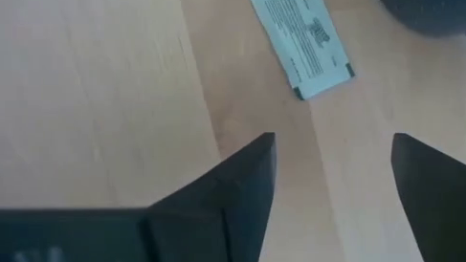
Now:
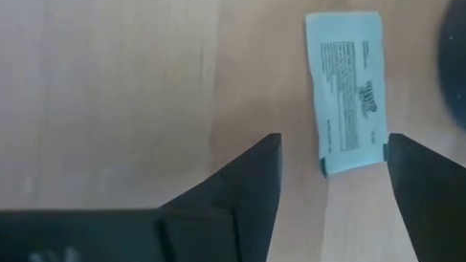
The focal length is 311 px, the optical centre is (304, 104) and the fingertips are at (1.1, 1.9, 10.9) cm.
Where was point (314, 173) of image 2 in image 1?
[292, 100]
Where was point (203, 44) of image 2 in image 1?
[177, 30]
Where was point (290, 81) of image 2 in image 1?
[251, 39]
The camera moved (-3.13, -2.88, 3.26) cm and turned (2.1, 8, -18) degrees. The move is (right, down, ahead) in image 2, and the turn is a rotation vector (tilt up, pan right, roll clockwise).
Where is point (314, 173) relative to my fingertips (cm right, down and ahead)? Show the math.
Match in image 1: (292, 100)
Lens distortion: small
With the camera's turn undone = (292, 100) rotated by (-2.1, -8, 18) degrees = (249, 101)
Shift in y = 101 − 173 = -72 px
Pixels from centre = 101 − 104 = -3 px
Depth = (focal length × move down − pixels from centre × move ahead) ÷ shift = (311 × (-2.88) − (-3) × 3.26) ÷ (-72) = (-895.68 − (-9.78)) ÷ (-72) = -885.9 ÷ (-72) = 12.3 cm
Right of the camera = (x − centre x) × depth ÷ focal length = (314 − 304) × 12.3 ÷ 311 = 0.4 cm
Down from the camera = (y − centre y) × depth ÷ focal length = (173 − 104) × 12.3 ÷ 311 = 2.7 cm
From the fingertips = (right, down, depth) − fingertips = (0.4, 2.7, 12.3) − (1.1, 1.9, 10.9) = (-0.7, 0.8, 1.4) cm
Would closing now pinch that exact spot? maybe
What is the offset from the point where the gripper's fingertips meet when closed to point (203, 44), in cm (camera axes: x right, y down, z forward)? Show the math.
Match in image 1: (177, 30)
Lens distortion: small
With the camera's turn undone = (177, 30) rotated by (-2.1, -8, 18) degrees = (155, -7)
Shift in y = -7 − 44 = -51 px
Pixels from centre = -7 − 104 = -111 px
Depth = (focal length × move down − pixels from centre × move ahead) ÷ shift = (311 × (-2.88) − (-111) × 3.26) ÷ (-51) = (-895.68 − (-361.86)) ÷ (-51) = -533.82 ÷ (-51) = 10.5 cm
Right of the camera = (x − centre x) × depth ÷ focal length = (203 − 304) × 10.5 ÷ 311 = -3.4 cm
Down from the camera = (y − centre y) × depth ÷ focal length = (44 − 104) × 10.5 ÷ 311 = -2.0 cm
From the fingertips = (right, down, depth) − fingertips = (-3.4, -2.0, 10.5) − (1.1, 1.9, 10.9) = (-4.5, -3.9, -0.4) cm
Would closing now pinch that exact spot? no
